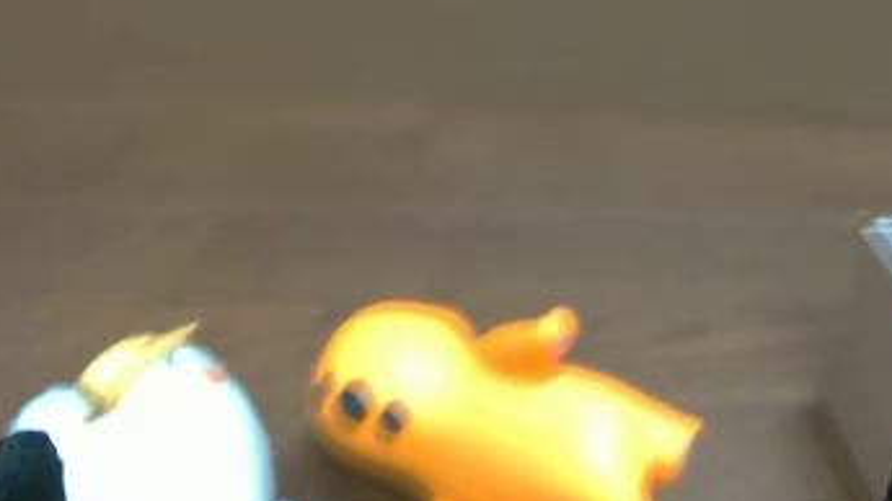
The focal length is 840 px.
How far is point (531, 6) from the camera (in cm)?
59.2
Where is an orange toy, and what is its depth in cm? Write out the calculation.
Pixel: (536, 450)
Edge pixels: (335, 449), (684, 462)
Span in the image = sqrt((684 - 335)^2 + (462 - 449)^2) = 349 px
True span ≈ 12.0 cm
Distance = focal length * true span / span in the image = 840 * 12.0 / 349 = 28.9 cm
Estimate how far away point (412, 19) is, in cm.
60.1
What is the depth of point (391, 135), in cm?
58.0
